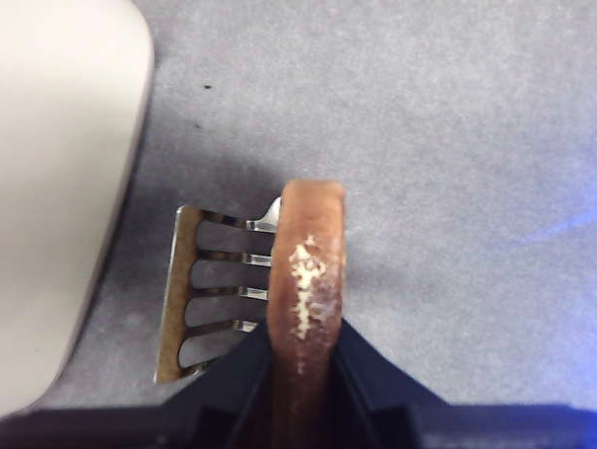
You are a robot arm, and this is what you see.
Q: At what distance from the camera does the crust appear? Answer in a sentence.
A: It's roughly 3.8 in from the lens.
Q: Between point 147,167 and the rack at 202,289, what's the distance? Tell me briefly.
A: Roughly 3.3 in.
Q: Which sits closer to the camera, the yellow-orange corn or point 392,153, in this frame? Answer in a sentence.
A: No yellow-orange corn in view, so I can't say.
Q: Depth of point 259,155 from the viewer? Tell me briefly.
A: Roughly 10.4 in from the viewpoint.
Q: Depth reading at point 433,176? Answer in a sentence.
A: I'd estimate 9.5 in.
